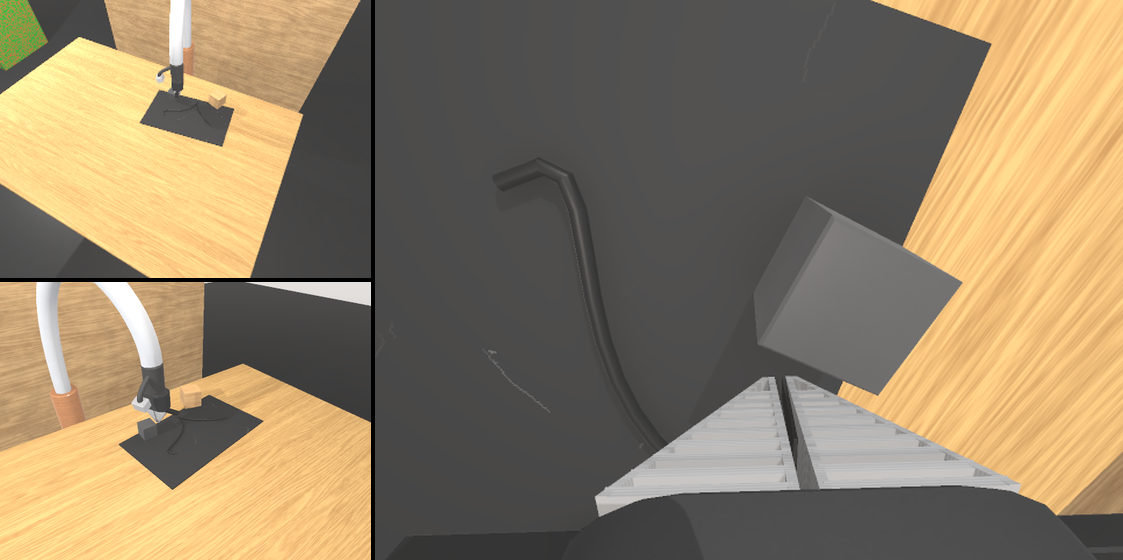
Input: What is the depth value of the block near (846,298), in cm? Roughly is fine. Digits only.
Output: 9
Input: What is the depth value of point (405,147), in cm? Roughly is fine. Digits only.
Output: 11
Input: What is the depth value of point (943,139), in cm? Roughly is fine. Digits only.
Output: 11
Input: What is the depth value of point (681,183), in cm? Roughly is fine. Digits only.
Output: 12
